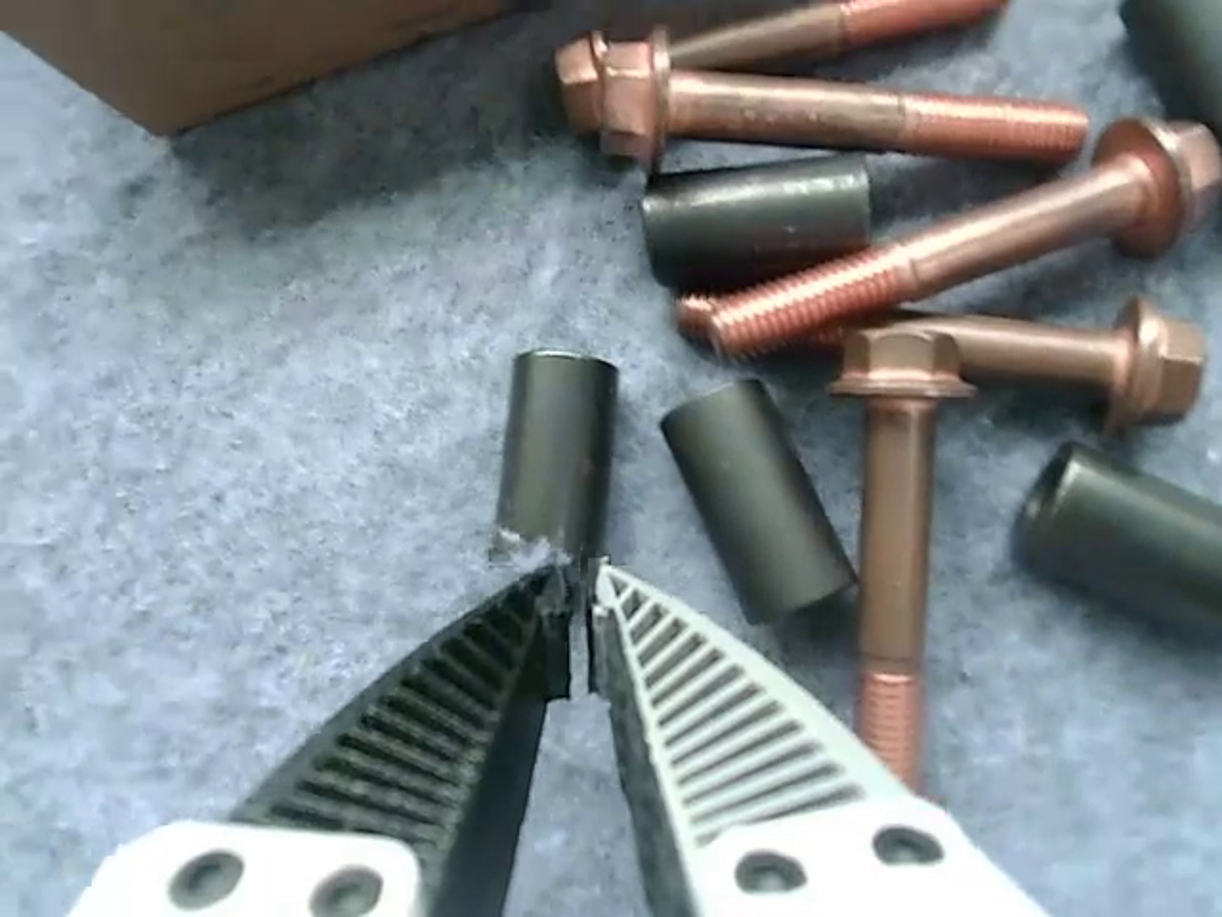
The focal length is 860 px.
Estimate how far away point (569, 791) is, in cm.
13.9
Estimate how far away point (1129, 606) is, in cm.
12.7
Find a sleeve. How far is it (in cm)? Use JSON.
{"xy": [558, 449], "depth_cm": 13.2}
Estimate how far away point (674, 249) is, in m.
0.134
